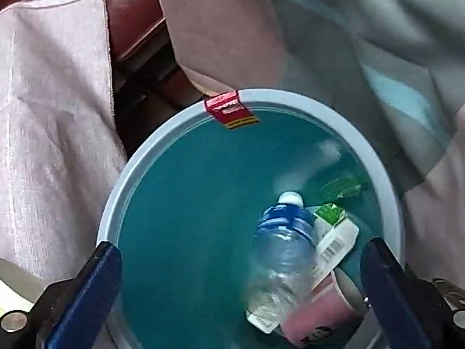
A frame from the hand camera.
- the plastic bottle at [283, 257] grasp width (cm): 7
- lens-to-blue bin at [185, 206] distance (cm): 35
